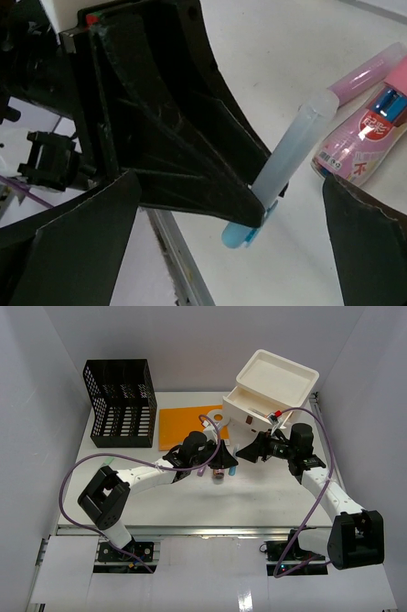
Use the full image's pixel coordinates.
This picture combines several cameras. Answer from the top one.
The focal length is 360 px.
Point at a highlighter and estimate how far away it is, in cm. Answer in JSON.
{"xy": [294, 156], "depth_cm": 17.6}
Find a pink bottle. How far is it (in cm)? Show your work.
Pixel: (383, 122)
Edges: (366, 102), (402, 135)
Apparent size = √((402 - 366)² + (135 - 102)²) = 49 px
Actual size ≈ 3.9 cm
Depth = focal length × actual size / apparent size = 360 × 3.9 / 49 = 28.7 cm
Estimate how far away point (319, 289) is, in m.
0.32
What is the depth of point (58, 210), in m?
0.10
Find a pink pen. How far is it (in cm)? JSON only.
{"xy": [360, 76], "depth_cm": 34.0}
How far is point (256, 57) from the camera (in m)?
0.46
